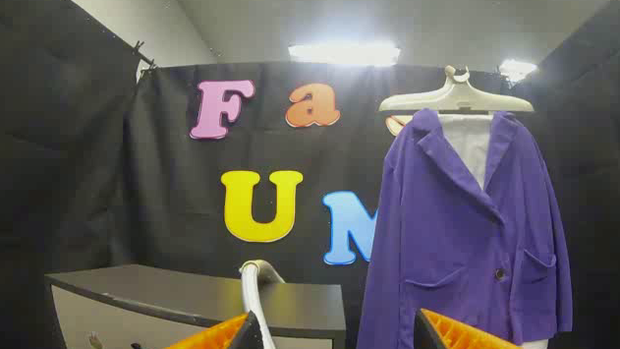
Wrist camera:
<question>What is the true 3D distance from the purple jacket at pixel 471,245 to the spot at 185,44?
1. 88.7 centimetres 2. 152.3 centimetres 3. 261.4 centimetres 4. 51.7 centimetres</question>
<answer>3</answer>
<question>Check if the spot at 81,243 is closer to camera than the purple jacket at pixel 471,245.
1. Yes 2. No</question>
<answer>2</answer>
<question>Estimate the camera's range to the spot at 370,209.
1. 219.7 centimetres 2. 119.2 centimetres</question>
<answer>2</answer>
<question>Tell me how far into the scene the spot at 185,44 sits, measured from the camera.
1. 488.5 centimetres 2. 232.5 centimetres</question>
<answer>2</answer>
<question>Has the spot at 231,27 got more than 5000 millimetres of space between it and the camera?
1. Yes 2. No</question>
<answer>2</answer>
